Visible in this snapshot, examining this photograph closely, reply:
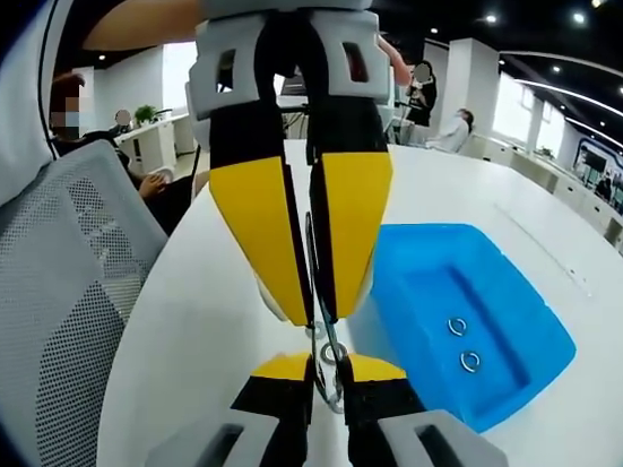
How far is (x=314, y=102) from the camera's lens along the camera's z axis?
0.069 meters

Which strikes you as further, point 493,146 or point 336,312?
point 493,146

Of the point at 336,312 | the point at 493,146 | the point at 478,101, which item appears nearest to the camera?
the point at 336,312

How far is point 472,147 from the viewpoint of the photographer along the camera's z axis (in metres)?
3.066

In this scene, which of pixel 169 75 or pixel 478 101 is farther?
pixel 169 75

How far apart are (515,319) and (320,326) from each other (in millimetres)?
167

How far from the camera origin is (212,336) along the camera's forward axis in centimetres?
15.8

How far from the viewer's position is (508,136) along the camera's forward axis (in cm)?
331.9

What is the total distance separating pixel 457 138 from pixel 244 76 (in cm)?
230.5

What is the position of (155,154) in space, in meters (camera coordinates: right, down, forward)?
(-2.198, -1.127, 2.702)

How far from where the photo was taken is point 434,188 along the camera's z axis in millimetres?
430

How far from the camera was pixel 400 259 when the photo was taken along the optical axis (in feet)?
0.680

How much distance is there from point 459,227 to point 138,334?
31.0 centimetres

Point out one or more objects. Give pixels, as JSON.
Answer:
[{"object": "thin tweezers", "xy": [330, 337]}]

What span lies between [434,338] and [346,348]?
7.1 centimetres

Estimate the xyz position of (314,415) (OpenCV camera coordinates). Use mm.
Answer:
(0, 108, 113)

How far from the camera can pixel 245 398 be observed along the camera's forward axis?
61mm

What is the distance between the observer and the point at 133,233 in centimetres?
22.6
